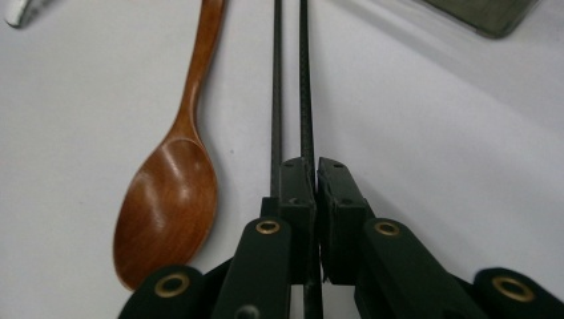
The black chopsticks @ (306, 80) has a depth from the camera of 15 centimeters.
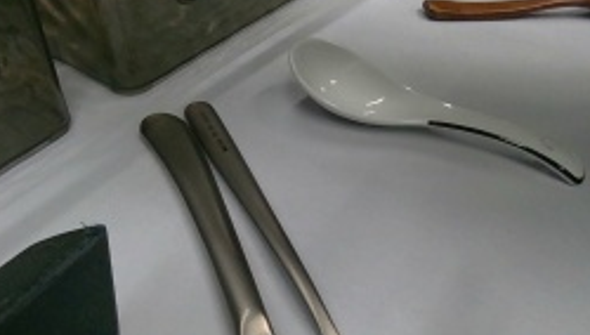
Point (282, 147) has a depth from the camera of 21 centimeters.
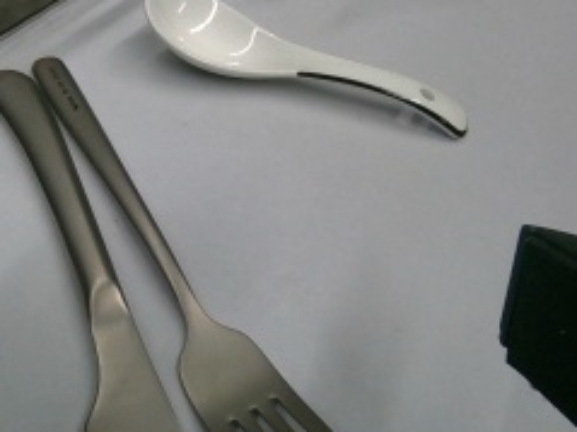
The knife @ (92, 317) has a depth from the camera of 13 centimeters.
